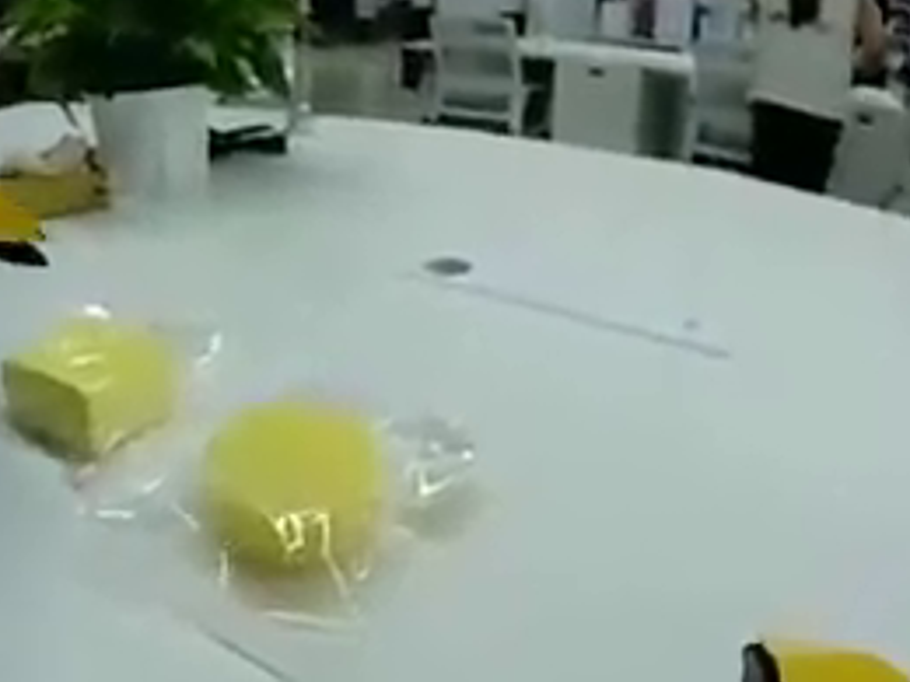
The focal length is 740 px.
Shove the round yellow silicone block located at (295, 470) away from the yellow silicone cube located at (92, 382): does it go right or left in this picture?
Right.
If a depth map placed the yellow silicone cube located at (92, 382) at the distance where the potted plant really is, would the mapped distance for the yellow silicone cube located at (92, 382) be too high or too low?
Too high.
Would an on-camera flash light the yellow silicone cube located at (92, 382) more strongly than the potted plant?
Yes.
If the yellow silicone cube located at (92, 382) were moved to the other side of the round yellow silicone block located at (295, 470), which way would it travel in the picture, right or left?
Right.
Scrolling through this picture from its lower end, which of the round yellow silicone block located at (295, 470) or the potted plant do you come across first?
The round yellow silicone block.
